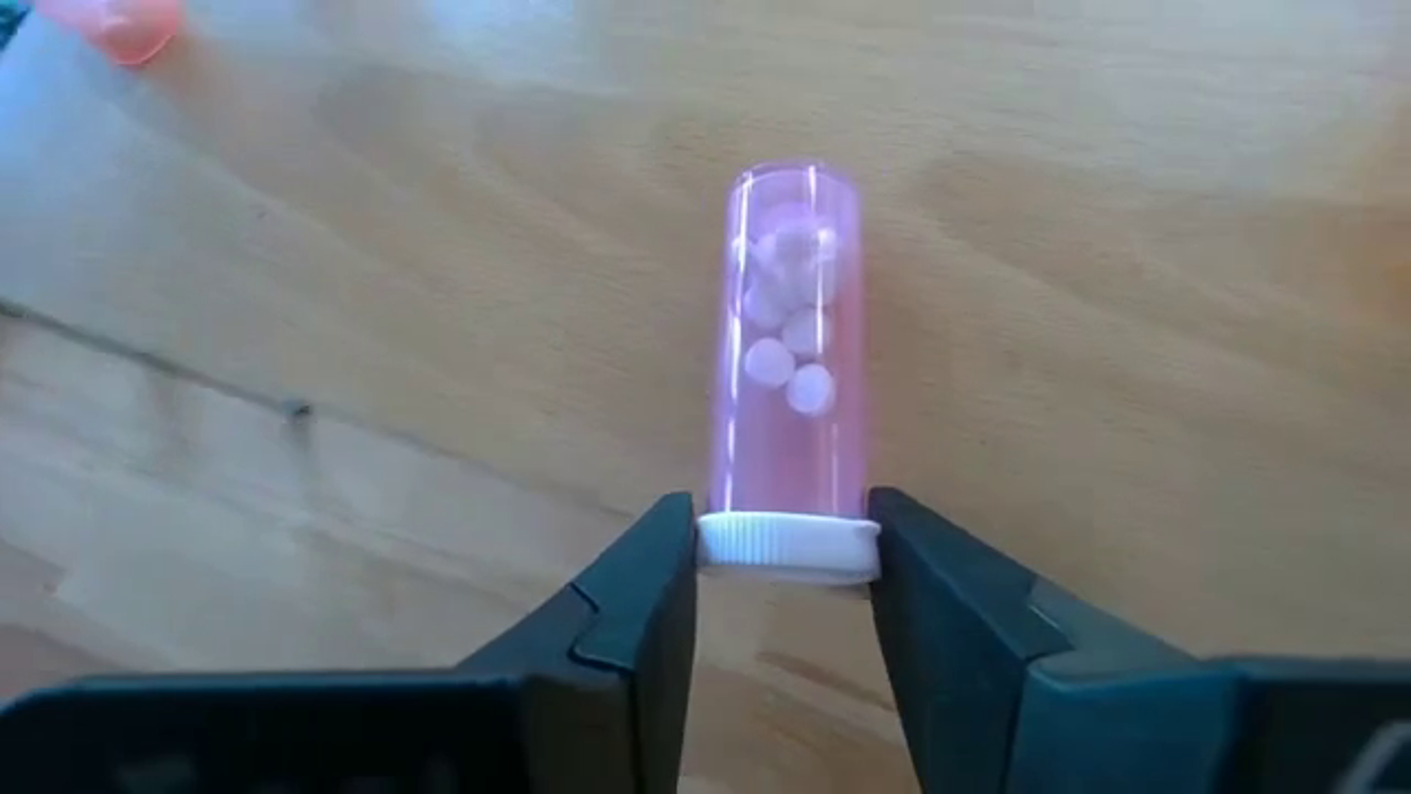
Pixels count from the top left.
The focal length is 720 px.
**Question:** How wide is the pink translucent medicine bottle located at (785, 528) where the fingers would close on it?
a) 4.6cm
b) 2.3cm
c) 18.3cm
d) 9.1cm
**Answer:** b

**Question:** What's the distance to the pink translucent medicine bottle located at (785, 528) from the camera position?
a) 6.4cm
b) 9.0cm
**Answer:** b

